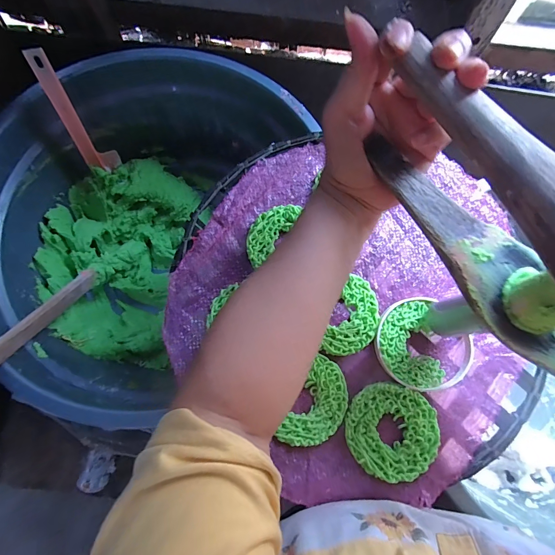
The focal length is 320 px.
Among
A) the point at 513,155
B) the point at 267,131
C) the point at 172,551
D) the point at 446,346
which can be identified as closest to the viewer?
the point at 172,551

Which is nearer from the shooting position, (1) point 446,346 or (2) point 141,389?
(1) point 446,346

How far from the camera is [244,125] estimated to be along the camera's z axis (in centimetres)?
42.9

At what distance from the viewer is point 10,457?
0.446 metres

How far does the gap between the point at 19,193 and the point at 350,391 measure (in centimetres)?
44.2

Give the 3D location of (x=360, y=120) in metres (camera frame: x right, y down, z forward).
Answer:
(0.055, -0.103, 0.208)

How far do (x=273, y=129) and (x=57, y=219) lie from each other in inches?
12.29

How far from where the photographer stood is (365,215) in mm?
235

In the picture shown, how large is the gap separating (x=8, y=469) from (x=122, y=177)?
437mm

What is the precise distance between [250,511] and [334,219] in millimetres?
175

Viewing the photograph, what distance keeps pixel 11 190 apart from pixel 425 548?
1.728 ft

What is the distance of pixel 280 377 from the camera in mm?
207

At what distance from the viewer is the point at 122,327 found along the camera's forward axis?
0.442m

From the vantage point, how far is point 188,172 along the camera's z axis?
527 mm

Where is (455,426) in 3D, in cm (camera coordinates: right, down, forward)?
(16.2, 13.6, 28.8)

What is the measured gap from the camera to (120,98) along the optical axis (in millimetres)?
404

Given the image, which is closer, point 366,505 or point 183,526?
point 183,526

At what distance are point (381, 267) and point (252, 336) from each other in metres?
0.179

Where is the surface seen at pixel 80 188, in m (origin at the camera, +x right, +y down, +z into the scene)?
(-0.276, -0.126, 0.444)

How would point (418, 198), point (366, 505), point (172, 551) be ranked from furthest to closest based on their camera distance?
point (366, 505) > point (418, 198) > point (172, 551)

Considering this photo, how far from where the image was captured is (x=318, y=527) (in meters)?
0.232

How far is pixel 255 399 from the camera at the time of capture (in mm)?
195

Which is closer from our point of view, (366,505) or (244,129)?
(366,505)
